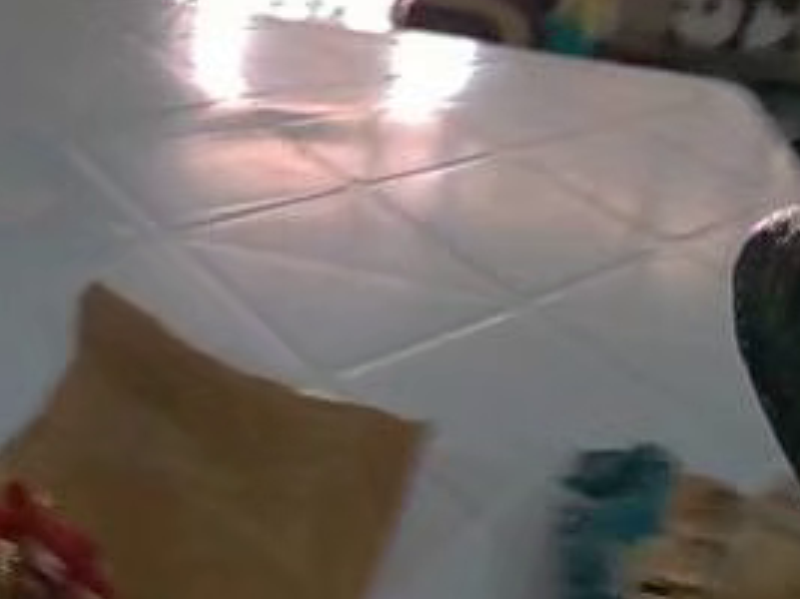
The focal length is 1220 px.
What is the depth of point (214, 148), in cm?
57.6
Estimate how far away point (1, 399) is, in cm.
35.1
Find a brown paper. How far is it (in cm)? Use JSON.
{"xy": [241, 501], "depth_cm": 29.8}
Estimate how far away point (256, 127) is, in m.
0.612
